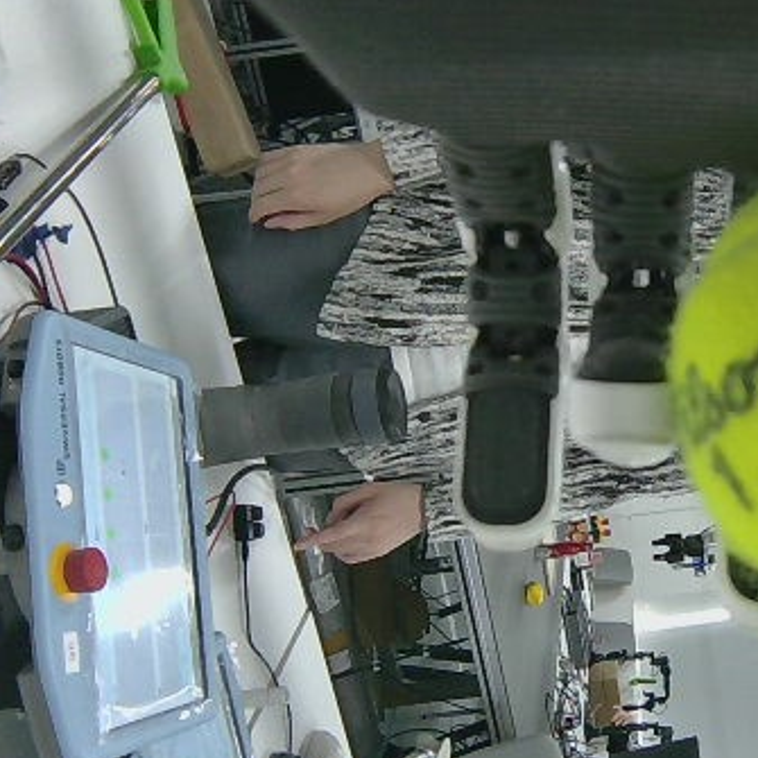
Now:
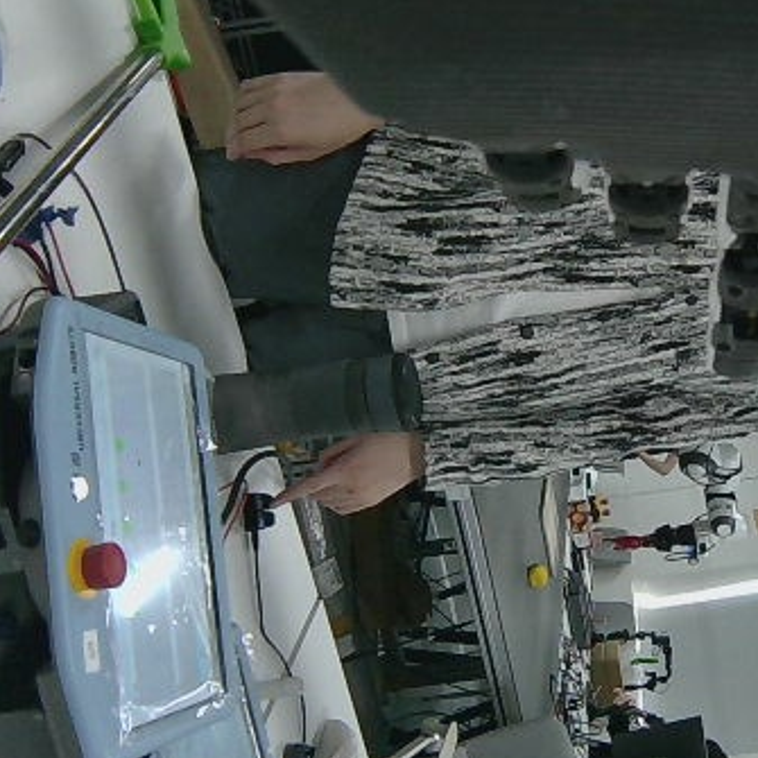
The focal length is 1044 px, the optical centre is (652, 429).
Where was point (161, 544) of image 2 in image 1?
[145, 551]
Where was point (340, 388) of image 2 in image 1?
[329, 403]
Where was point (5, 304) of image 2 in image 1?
out of view
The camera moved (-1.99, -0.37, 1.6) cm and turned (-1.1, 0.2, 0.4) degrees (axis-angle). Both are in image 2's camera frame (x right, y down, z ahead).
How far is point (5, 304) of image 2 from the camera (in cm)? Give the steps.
Match in image 1: out of view, so can't triangulate
Depth ≈ 75.2 cm
